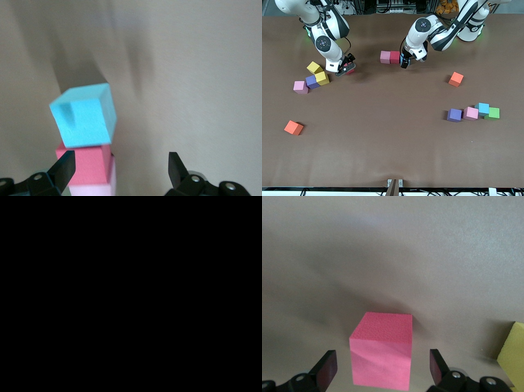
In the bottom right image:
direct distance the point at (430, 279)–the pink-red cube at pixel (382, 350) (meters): 0.09
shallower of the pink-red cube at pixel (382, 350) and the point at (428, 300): pink-red cube at pixel (382, 350)
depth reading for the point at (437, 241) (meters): 0.17
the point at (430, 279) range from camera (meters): 0.18
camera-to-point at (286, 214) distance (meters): 0.18
